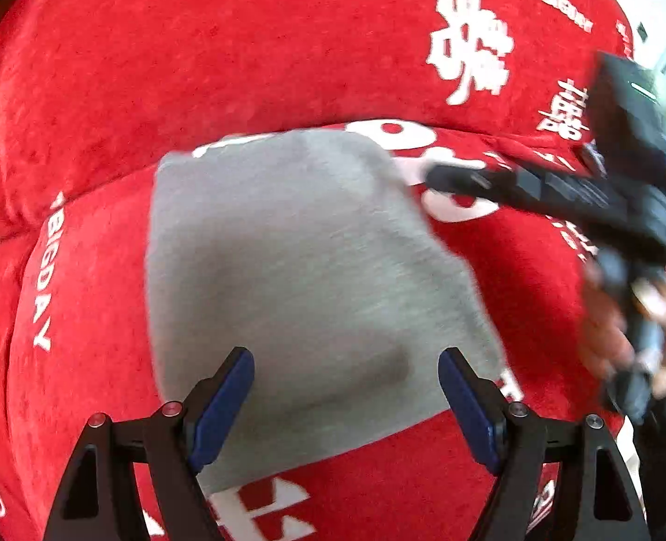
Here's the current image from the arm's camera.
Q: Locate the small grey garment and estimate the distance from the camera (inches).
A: (298, 282), 7 inches
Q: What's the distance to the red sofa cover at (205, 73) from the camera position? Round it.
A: about 8 inches
